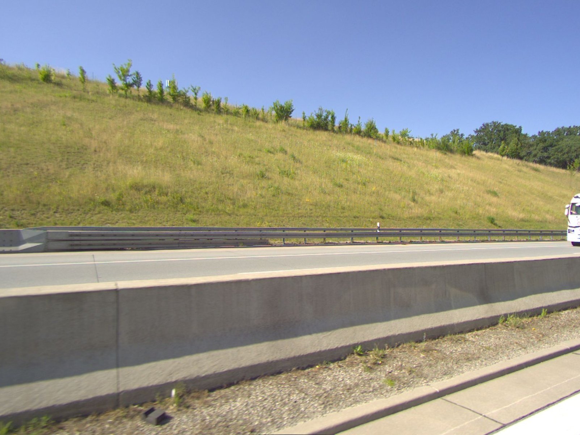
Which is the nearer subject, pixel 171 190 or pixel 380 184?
pixel 171 190

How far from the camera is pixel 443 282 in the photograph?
15.9 ft

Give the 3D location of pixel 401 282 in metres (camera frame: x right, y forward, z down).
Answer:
(1.40, 4.46, 0.78)

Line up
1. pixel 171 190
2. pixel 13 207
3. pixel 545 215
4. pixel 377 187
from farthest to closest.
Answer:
pixel 545 215
pixel 377 187
pixel 171 190
pixel 13 207

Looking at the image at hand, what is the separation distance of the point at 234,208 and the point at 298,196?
19.5 ft

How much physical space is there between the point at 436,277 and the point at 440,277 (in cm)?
9

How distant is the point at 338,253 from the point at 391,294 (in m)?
9.06

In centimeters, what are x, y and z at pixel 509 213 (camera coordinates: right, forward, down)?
(2338, 3784, -41)

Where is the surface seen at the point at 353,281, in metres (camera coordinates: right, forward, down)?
(0.73, 4.08, 0.70)

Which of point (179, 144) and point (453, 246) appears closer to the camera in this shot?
point (453, 246)

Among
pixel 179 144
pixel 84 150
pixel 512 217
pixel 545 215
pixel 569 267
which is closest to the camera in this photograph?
pixel 569 267

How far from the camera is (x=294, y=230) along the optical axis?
61.7 feet

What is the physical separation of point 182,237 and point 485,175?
51450 millimetres

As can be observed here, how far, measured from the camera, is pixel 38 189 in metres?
17.6

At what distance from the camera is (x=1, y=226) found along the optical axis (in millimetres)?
14672

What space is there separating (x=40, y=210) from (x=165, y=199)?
5.68m

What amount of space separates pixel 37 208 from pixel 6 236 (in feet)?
12.5

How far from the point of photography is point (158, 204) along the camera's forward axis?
63.8ft

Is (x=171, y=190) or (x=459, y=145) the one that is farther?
(x=459, y=145)

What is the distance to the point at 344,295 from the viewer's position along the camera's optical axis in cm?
394

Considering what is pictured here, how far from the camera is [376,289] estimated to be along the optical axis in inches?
167

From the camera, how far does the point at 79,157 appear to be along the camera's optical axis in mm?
21955

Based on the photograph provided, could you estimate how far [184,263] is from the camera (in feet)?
32.6
